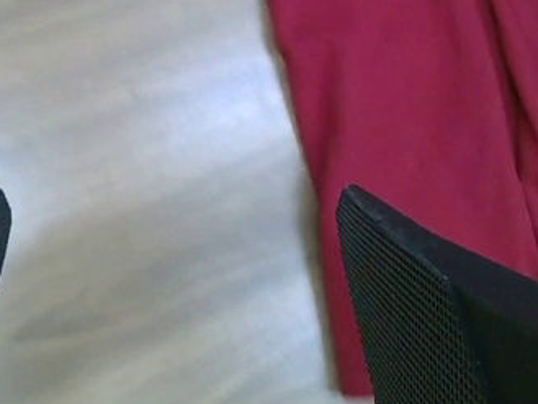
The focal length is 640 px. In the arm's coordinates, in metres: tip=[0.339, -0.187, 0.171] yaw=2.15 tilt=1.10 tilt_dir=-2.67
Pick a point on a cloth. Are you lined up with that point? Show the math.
Cloth: pixel (465, 26)
Spot straight below the gripper: (110, 231)
Error right in the image ~ 0.188 m
Error up in the image ~ 0.110 m
Image right, in the arm's axes = (cos(yaw), sin(yaw)) = (cos(2.15), sin(2.15)) = (-0.547, 0.837)
Image up, in the arm's axes = (-sin(yaw), cos(yaw)) = (-0.837, -0.547)
Move = error right * image right + error up * image up = 0.188 * (-0.547, 0.837) + 0.110 * (-0.837, -0.547) = (-0.195, 0.097) m
New position = tip + move = (0.339, -0.187) + (-0.195, 0.097) = (0.144, -0.090) m
Distance to move = sqrt((-0.195)**2 + 0.097**2) = 0.218 m
Lined up (within 0.02 m)? 0.218 >= 0.02, so no
